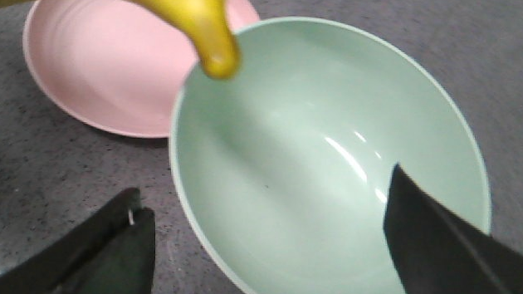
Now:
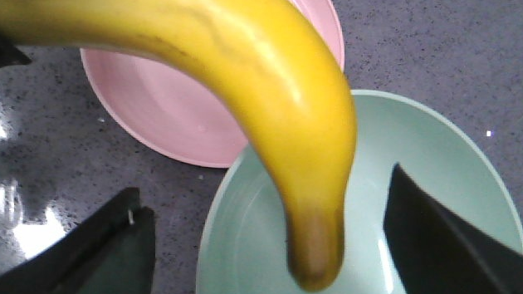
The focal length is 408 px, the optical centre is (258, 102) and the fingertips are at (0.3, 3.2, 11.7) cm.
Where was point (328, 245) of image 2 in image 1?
[220, 36]
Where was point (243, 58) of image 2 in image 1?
out of view
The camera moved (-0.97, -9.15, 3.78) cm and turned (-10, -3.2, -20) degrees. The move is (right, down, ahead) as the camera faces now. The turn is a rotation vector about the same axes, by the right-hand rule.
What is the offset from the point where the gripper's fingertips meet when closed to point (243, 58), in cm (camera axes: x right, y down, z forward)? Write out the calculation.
Same point in image 1: out of view, so can't triangulate
Depth by eye ≈ 11.8 cm
Right of the camera = (x - centre x) × depth / focal length = (243 - 258) × 11.8 / 408 = -0.4 cm
Down from the camera = (y - centre y) × depth / focal length = (58 - 102) × 11.8 / 408 = -1.3 cm
From the fingertips = (right, down, depth) - fingertips = (-0.4, -1.3, 11.8) - (0.3, 3.2, 11.7) = (-0.7, -4.5, 0.1) cm
Between the fingers? no
